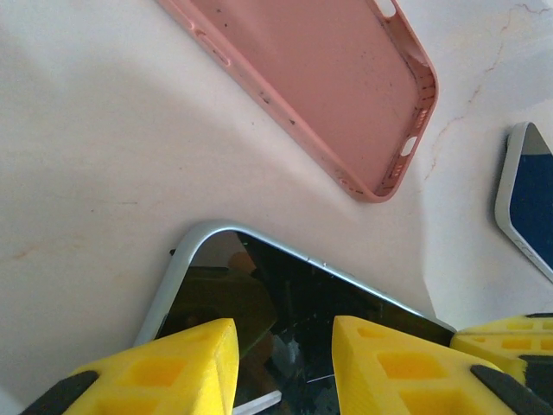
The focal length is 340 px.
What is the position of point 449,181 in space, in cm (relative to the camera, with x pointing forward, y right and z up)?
(17.7, 9.1, 1.3)

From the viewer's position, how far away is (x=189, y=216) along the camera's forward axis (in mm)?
100

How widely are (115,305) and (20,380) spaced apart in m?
0.024

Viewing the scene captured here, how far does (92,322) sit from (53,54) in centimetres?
6.6

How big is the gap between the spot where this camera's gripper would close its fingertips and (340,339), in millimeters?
19

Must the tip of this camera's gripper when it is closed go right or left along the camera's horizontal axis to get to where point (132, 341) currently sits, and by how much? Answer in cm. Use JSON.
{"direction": "left", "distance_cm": 4.0}

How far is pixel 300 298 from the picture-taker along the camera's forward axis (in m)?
0.115

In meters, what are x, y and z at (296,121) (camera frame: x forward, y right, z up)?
(0.111, 0.006, 0.028)

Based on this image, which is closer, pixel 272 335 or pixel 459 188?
pixel 272 335

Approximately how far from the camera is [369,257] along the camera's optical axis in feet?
0.467

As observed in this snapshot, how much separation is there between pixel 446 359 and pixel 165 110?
3.60 inches

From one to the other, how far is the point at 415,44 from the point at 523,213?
0.130 meters

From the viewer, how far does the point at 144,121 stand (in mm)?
93

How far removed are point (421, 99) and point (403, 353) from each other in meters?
0.127

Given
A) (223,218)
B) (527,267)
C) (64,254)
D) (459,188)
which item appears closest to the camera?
(64,254)

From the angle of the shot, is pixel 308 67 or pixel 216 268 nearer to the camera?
pixel 216 268

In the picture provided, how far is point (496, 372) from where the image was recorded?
0.200 ft

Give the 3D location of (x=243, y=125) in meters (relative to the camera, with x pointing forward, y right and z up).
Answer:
(0.110, -0.011, 0.026)

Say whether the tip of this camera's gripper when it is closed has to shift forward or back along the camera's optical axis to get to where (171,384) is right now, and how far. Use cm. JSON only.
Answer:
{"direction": "back", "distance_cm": 3.4}

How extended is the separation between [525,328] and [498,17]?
184mm

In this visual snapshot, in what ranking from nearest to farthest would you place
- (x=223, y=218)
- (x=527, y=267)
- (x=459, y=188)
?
(x=223, y=218) < (x=459, y=188) < (x=527, y=267)

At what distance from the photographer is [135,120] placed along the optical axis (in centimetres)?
9.2

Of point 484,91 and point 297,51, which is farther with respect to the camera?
point 484,91

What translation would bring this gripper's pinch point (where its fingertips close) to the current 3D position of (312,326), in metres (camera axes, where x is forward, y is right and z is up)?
(0.026, 0.011, -0.007)

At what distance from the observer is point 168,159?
3.80 inches

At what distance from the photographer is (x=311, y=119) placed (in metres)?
0.123

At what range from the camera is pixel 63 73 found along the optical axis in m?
0.082
